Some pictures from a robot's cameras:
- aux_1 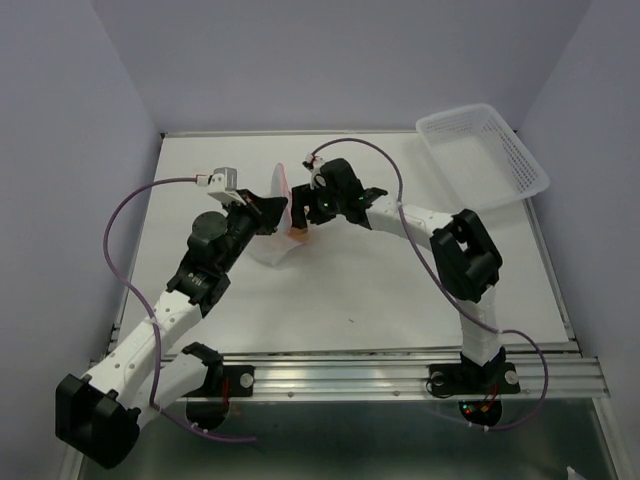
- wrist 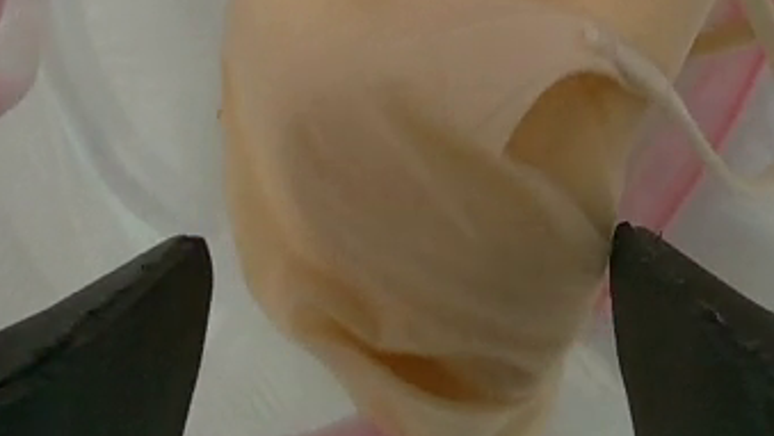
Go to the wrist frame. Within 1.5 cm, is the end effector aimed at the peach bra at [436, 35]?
No.
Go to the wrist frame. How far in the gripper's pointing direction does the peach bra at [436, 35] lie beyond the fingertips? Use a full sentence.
Projected onto the approach axis, the distance from the fingertips to the peach bra at [436, 35] comes to 2.2 cm.
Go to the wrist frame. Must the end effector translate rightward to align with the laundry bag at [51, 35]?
No.
